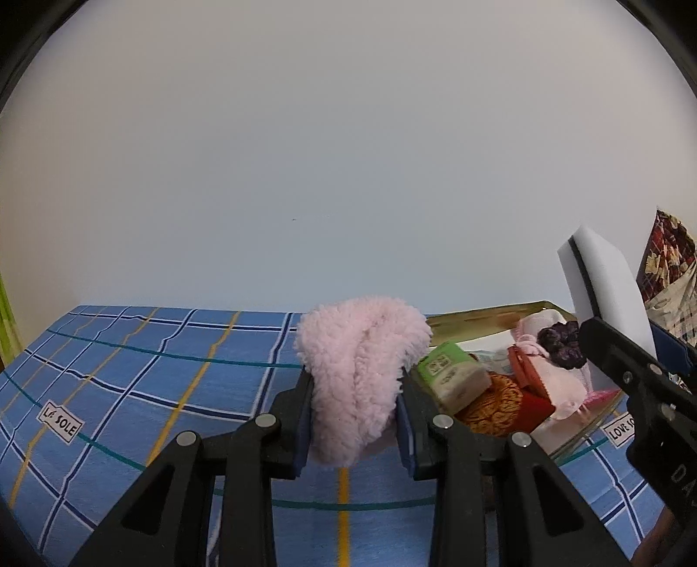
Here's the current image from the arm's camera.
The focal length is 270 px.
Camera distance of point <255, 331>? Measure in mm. 322
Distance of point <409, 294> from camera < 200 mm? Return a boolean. false
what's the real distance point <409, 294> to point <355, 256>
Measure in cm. 9.2
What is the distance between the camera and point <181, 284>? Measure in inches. 13.6
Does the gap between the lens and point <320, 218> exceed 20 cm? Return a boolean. true
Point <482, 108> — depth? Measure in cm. 27.0
